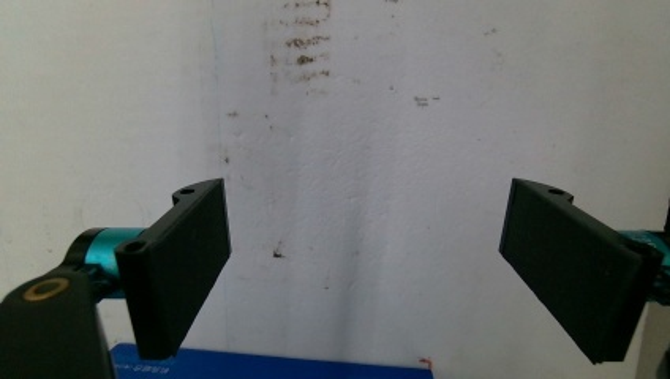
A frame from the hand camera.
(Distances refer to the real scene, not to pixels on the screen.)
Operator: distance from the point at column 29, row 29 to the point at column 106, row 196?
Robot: Around 5 in.
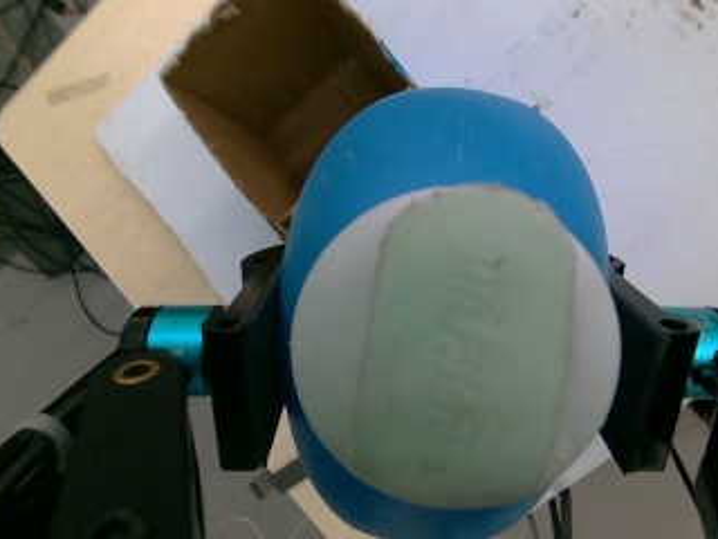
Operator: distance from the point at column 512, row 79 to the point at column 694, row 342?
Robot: Around 14 in.
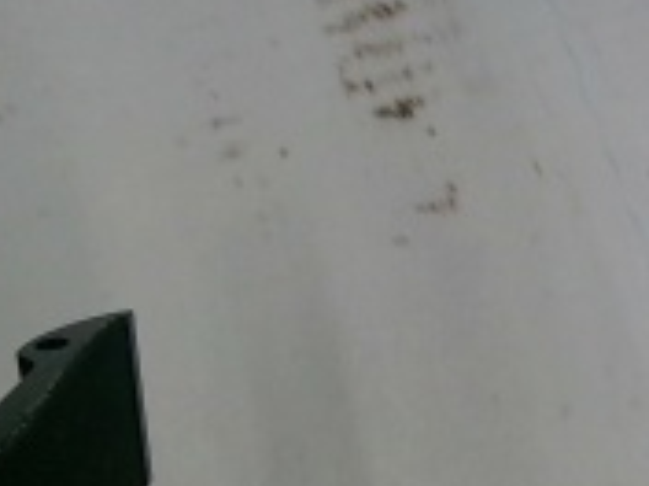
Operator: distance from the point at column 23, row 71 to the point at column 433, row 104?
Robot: Around 5 in.
